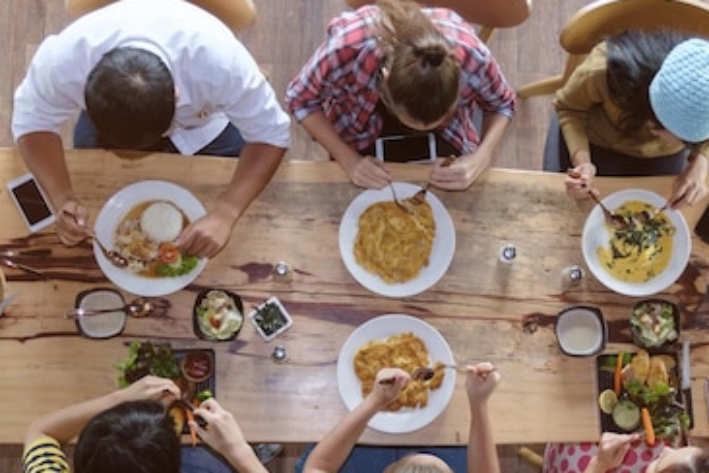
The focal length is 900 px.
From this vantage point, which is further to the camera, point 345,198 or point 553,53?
point 553,53

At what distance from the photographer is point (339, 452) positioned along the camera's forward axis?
7.35 feet

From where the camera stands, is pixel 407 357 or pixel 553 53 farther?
pixel 553 53

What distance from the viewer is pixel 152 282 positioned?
2258 millimetres

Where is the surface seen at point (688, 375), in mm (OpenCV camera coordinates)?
(852, 353, 2277)

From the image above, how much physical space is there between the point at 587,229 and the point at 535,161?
1.19 meters

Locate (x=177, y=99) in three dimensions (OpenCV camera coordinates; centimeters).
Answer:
(-45, -34, 230)

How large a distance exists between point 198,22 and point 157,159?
0.36 m

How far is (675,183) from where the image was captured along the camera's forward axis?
7.91 ft

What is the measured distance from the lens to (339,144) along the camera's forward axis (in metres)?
2.48

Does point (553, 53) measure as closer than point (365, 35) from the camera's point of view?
No

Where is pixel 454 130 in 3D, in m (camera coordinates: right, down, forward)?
(0.29, -0.30, 2.62)

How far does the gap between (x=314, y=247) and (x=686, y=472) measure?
104 centimetres

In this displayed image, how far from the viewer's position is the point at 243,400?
2.21 meters

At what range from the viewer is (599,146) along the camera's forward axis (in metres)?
2.73

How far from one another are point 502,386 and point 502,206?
0.48 m

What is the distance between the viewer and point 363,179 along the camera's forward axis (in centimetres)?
234

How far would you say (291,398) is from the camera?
7.32ft

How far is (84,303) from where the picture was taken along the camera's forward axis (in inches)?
87.8

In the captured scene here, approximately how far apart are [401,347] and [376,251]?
26 cm

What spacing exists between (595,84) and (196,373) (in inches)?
52.4
